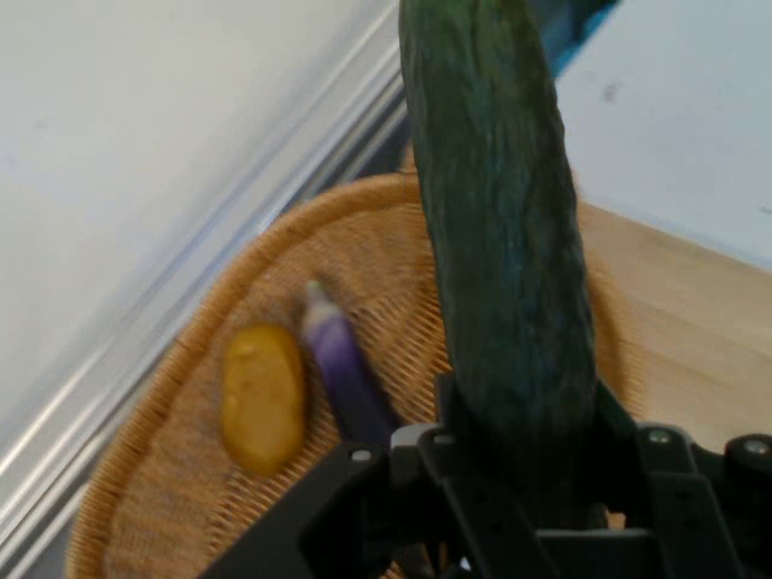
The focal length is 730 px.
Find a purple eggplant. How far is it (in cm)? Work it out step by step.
Position in the image: (344, 375)
Edges: (321, 376), (363, 355)
Apparent span = √((363 − 321)² + (376 − 355)²) = 47 px
Actual span ≈ 2.9 cm
Depth = focal length × actual span / apparent span = 730 × 2.9 / 47 = 45.0 cm
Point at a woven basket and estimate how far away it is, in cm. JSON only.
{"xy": [158, 484], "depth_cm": 45.5}
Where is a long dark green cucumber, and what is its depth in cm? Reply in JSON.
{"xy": [501, 230], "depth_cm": 13.9}
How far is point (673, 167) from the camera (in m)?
0.48
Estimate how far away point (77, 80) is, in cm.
49.5
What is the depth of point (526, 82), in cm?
13.5
